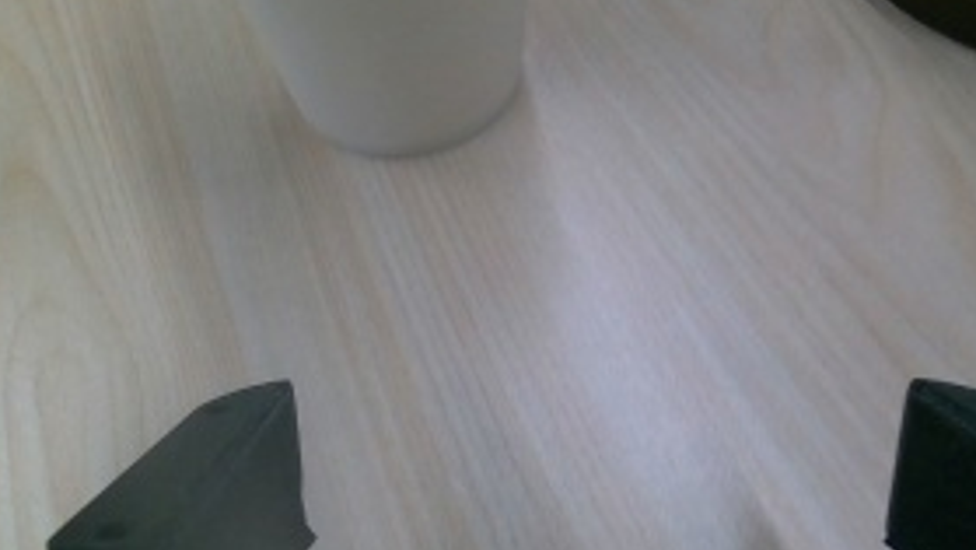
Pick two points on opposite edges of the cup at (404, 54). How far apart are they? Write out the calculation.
Actual size ≈ 5.0 cm
Edge pixels: (271, 54), (519, 54)
Apparent size = 519 - 271 = 248 px
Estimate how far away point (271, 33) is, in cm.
14.6
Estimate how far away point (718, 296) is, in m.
0.15
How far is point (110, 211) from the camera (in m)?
0.16
